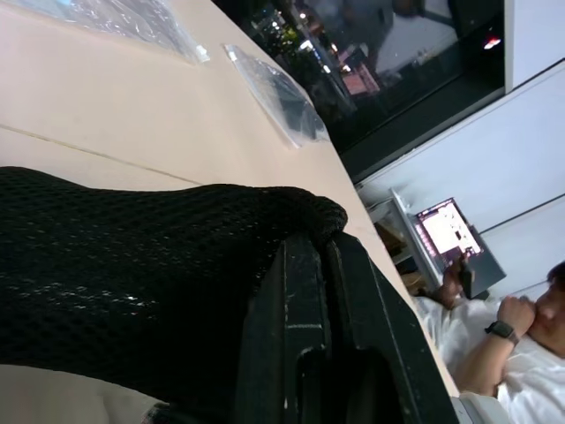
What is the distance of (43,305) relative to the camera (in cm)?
9.4

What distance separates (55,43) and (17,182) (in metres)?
0.155

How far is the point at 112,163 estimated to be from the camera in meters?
0.210

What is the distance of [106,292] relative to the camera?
0.098m

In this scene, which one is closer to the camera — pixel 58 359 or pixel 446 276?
pixel 58 359

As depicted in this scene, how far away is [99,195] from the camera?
0.397 ft

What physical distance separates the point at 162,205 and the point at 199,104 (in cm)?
25.5

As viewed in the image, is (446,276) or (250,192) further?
(446,276)

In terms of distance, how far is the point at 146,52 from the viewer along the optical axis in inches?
12.13

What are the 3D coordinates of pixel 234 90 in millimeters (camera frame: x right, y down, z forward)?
(-62, -153, 438)

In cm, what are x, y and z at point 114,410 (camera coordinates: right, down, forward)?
(-6.0, 7.0, 12.1)

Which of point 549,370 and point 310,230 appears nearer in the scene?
point 310,230

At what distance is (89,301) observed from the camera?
9.7 centimetres

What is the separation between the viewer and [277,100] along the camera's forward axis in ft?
1.785

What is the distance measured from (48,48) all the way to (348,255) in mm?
241

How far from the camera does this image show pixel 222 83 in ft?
1.376

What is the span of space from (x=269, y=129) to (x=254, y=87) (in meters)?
0.072

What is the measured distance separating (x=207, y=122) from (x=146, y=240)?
25.1 centimetres

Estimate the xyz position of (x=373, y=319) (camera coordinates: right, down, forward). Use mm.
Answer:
(16, 19, 61)

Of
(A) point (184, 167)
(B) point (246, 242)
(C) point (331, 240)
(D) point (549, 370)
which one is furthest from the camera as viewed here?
(D) point (549, 370)

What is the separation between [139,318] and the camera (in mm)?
99

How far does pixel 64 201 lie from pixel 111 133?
0.408ft

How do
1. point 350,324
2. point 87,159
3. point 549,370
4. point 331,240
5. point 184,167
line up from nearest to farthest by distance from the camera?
point 350,324, point 331,240, point 87,159, point 184,167, point 549,370
